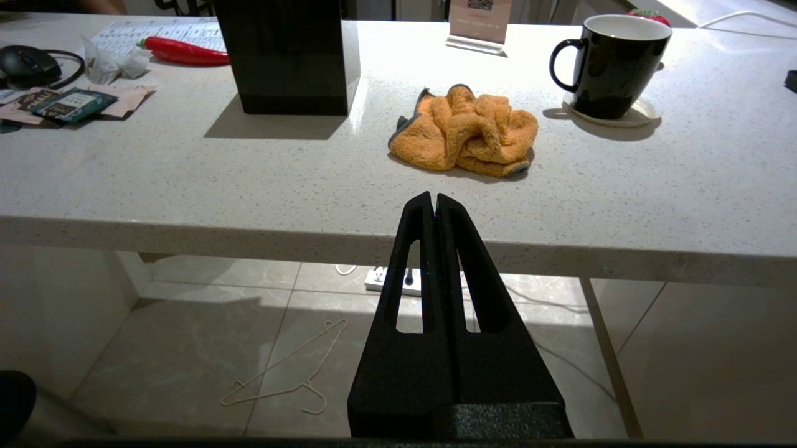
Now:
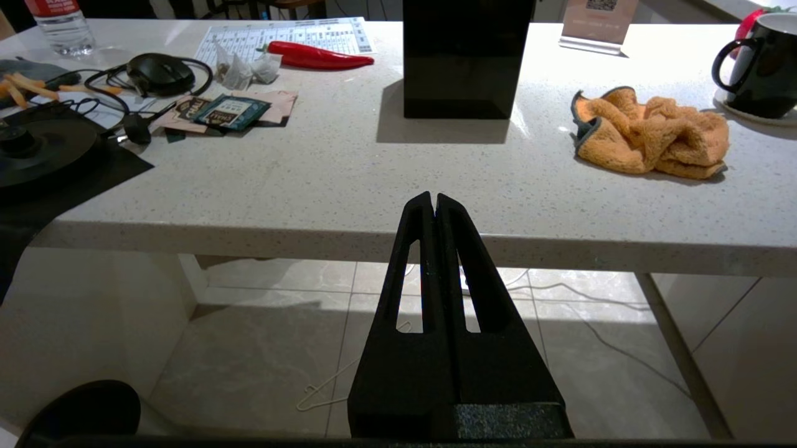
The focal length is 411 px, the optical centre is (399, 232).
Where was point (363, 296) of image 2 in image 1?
[303, 293]
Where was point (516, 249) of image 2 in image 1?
[285, 242]
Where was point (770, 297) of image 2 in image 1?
[674, 300]
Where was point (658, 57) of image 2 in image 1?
[537, 57]
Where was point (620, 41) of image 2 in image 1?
[502, 40]
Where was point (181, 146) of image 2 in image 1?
[11, 137]
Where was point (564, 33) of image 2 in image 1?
[452, 32]
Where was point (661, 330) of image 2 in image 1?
[596, 332]
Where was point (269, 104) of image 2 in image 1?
[116, 98]
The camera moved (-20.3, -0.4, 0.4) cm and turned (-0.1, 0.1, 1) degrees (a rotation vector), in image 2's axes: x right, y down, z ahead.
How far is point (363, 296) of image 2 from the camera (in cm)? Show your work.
In image 1: (303, 293)
Lens distortion: small
With the camera's turn undone = (303, 293) rotated by (0.1, -0.1, -1) degrees = (303, 294)
Parallax in x = 303 − 363 = -60 px
Pixels from centre = 303 − 399 = -96 px
Depth = (focal length × move right − pixels from centre × move ahead) ÷ parallax = (411 × (-20.3) − (-96) × 0.4) ÷ (-60) = (-8343.3 − (-38.4)) ÷ (-60) = -8304.9 ÷ (-60) = 138.4 cm
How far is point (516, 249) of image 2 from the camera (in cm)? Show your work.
In image 1: (285, 242)
Lens distortion: small
With the camera's turn undone = (285, 242) rotated by (0.1, -0.1, -1) degrees = (284, 243)
Parallax in x = 284 − 516 = -232 px
Pixels from centre = 284 − 399 = -115 px
Depth = (focal length × move right − pixels from centre × move ahead) ÷ parallax = (411 × (-20.3) − (-115) × 0.4) ÷ (-232) = (-8343.3 − (-46)) ÷ (-232) = -8297.3 ÷ (-232) = 35.8 cm
